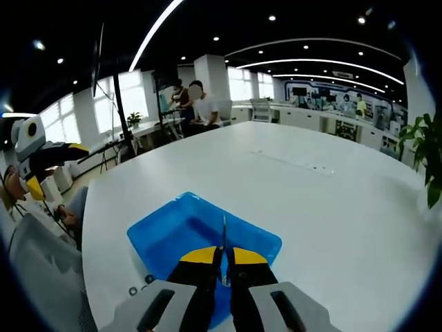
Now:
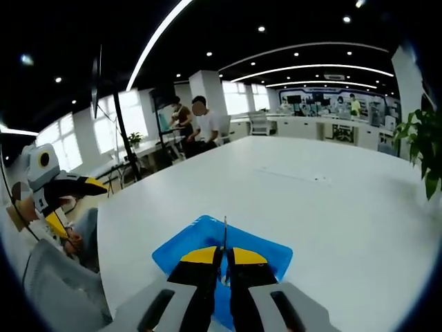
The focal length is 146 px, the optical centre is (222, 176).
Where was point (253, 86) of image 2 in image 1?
[259, 74]
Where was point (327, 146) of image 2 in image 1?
[329, 139]
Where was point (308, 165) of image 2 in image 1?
[307, 154]
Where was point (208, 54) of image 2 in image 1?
[215, 38]
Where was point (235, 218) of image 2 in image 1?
[223, 199]
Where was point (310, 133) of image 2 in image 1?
[313, 125]
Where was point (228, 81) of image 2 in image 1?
[234, 67]
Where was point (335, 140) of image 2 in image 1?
[338, 136]
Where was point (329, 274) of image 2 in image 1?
[322, 273]
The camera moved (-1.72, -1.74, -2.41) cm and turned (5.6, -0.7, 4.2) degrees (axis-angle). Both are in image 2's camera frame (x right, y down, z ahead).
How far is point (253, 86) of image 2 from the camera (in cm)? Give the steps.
Same point in image 1: (259, 74)
Lens distortion: too large to triangulate
Depth by eye: about 550.5 cm
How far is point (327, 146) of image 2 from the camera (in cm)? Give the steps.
Same point in image 1: (329, 139)
Lens distortion: too large to triangulate
Depth by eye: about 65.4 cm
